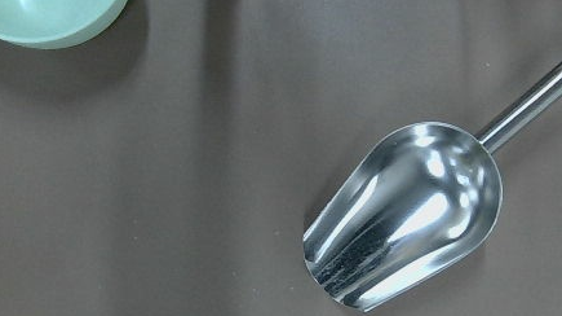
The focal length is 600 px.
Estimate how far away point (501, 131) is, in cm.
40.6
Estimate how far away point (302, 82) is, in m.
0.453
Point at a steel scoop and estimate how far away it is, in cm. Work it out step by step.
Position in the image: (420, 203)
Edge pixels: (329, 293), (555, 67)
Apparent size = √((555 - 329)² + (293 - 67)²) = 320 px
Actual size ≈ 22.0 cm
Distance from the camera = focal length × actual size / apparent size = 600 × 22.0 / 320 = 41.2 cm
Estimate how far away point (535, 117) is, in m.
0.411
